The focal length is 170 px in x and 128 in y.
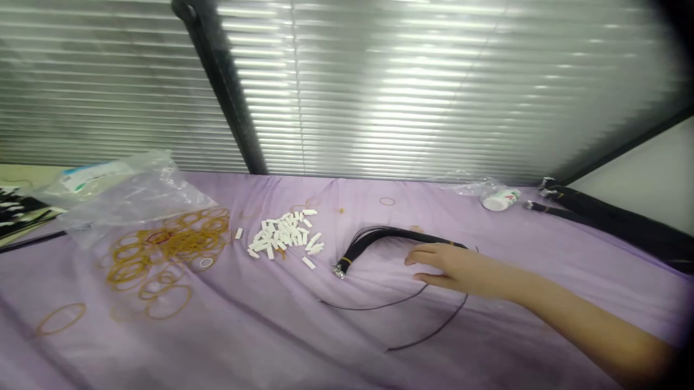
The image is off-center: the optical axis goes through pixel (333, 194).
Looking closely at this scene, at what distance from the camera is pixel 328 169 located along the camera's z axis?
1.928ft

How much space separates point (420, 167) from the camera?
561 millimetres

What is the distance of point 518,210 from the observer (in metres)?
0.491

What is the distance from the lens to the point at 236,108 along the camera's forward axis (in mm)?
418

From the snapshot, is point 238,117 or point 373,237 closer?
point 373,237

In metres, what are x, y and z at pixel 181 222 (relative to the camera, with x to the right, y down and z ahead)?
(-0.352, 0.087, 0.396)

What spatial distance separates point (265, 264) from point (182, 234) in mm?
212

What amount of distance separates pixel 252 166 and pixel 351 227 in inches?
16.15

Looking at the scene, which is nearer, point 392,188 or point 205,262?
point 205,262

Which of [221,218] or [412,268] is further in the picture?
[221,218]

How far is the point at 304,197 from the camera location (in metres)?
0.491

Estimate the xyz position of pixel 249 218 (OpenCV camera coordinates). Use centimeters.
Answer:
(-20.1, 7.6, 41.1)

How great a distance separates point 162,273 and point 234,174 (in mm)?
390

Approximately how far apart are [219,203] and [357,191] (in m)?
0.385

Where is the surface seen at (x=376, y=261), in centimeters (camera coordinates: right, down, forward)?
(8.5, 17.5, 33.6)

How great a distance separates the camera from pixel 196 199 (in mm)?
440

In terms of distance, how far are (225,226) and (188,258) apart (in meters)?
0.097

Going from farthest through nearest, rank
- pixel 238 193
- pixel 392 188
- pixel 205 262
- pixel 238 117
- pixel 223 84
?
pixel 392 188
pixel 238 193
pixel 238 117
pixel 223 84
pixel 205 262

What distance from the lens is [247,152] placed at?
0.507 m

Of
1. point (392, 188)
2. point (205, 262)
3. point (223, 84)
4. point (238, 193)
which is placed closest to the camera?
point (205, 262)

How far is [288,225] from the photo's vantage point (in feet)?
1.311

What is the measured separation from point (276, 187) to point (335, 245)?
29.8cm

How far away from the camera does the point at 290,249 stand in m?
0.349
